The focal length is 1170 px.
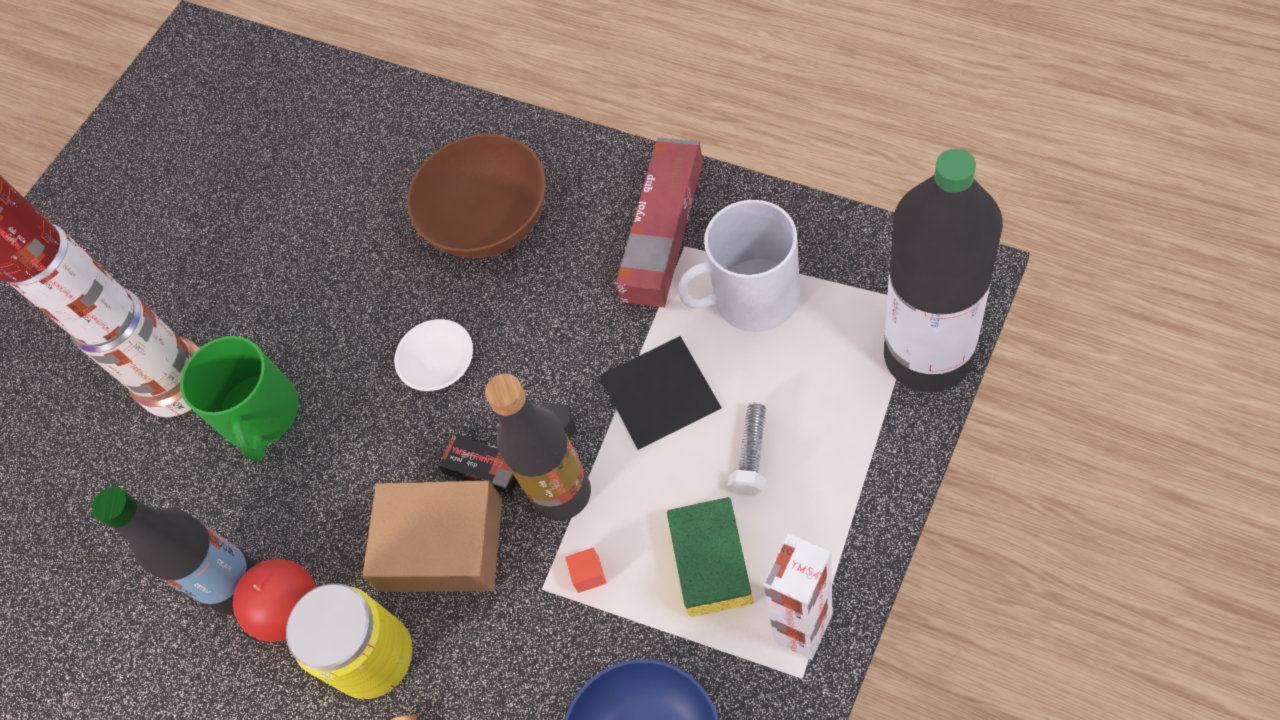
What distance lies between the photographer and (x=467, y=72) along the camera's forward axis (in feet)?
7.96

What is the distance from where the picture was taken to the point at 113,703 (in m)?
1.13

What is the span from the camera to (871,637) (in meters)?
1.05

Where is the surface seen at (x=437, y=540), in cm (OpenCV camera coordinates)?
(-19.1, 17.0, 110.2)

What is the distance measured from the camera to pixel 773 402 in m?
1.17

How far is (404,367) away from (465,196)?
0.735ft

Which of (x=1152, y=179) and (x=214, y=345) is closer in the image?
(x=214, y=345)

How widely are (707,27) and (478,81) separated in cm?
48.2

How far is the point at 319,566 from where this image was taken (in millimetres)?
1163

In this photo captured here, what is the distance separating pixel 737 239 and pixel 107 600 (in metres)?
0.74

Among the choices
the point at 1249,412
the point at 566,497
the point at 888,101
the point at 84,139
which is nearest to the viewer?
the point at 566,497

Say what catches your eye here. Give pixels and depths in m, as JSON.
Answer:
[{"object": "can", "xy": [142, 353], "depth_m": 1.178}]

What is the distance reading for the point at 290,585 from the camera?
1.09 meters

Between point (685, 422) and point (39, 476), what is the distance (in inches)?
27.56

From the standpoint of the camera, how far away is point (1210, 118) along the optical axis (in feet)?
6.91

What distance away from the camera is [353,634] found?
39.47 inches

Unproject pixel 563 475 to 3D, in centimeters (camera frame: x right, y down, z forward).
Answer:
(-7.0, 10.5, 106.7)

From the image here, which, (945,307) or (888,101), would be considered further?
(888,101)
